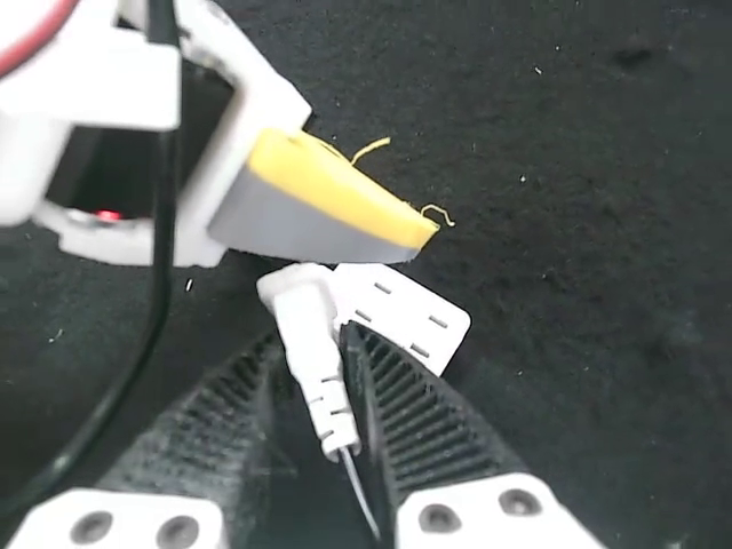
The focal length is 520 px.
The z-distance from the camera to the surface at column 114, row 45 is 3in.
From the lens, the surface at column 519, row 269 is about 8in away.
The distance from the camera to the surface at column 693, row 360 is 8in.
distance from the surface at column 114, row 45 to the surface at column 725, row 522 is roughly 8in
